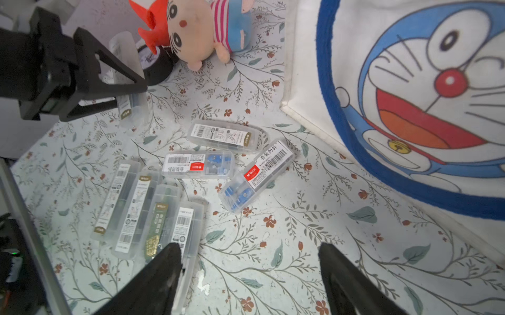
**Which direction and how far sideways to align the fingertips with the canvas bag @ (410, 82)? Roughly is fine.**
12 cm to the right

**Does the robot need to move its hand up or down, as its camera sees things, to point at the canvas bag @ (410, 82)?**
up

**Along the approach direction, how far is the canvas bag @ (410, 82) past the fingertips? Roughly is fine.**
approximately 8 cm

